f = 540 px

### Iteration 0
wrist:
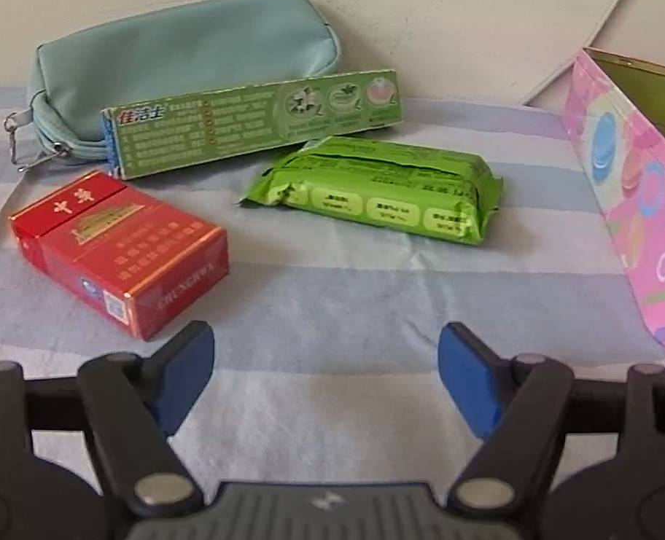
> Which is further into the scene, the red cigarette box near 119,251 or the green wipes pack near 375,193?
The green wipes pack.
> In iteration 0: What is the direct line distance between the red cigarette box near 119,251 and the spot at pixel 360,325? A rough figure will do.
10 centimetres.
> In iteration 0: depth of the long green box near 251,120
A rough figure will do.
30 centimetres.

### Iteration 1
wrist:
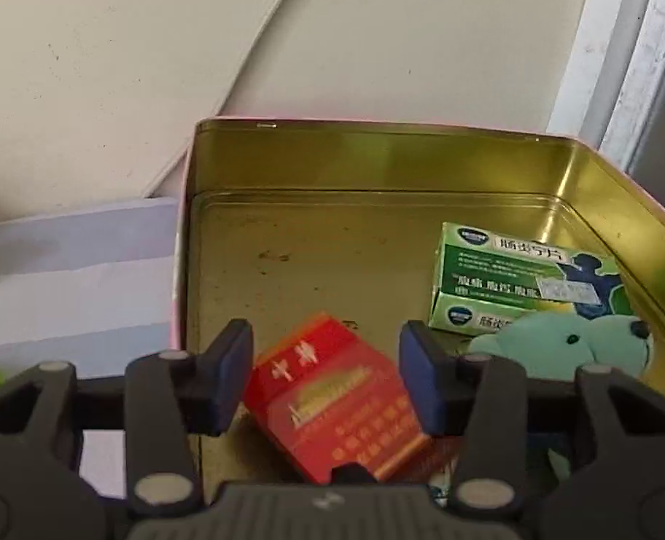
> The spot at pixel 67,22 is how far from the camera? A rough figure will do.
28 centimetres.
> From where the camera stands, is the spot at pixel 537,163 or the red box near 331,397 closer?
The red box near 331,397.
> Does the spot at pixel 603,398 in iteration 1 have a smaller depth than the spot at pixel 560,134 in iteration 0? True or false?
True.
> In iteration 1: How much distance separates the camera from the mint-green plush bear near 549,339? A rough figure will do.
23 centimetres.
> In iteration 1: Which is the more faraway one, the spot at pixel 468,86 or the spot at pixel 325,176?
The spot at pixel 468,86.
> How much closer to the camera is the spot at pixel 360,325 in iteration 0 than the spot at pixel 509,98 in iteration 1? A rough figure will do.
28 centimetres.
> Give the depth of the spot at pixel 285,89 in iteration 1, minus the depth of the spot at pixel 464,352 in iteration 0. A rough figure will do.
26 centimetres.
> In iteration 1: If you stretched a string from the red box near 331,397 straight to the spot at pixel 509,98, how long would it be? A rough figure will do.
41 centimetres.
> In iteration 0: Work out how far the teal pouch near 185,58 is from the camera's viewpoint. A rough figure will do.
34 centimetres.
